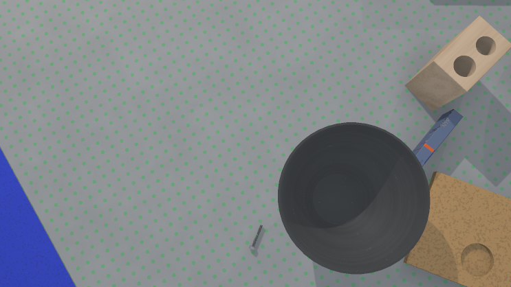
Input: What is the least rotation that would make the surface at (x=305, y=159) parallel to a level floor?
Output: Approximately 59°
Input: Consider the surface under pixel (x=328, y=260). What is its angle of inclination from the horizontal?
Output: Approximately 67°
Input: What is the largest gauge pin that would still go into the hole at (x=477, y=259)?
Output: Approximately 0.038 metres
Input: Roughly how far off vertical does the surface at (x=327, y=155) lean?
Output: Approximately 35°
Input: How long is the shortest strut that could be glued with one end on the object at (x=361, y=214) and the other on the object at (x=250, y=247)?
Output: Approximately 0.050 metres
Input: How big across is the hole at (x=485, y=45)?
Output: Approximately 0.021 metres
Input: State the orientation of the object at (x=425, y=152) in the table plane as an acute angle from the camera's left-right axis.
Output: Approximately 50°
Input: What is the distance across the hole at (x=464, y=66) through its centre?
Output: Approximately 0.024 metres
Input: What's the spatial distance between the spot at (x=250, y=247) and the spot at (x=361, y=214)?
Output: Approximately 0.137 metres
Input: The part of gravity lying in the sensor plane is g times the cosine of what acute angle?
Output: Approximately 80°
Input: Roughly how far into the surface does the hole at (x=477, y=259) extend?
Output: Approximately 0.006 metres
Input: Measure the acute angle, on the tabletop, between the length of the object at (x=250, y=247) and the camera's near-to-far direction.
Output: Approximately 20°
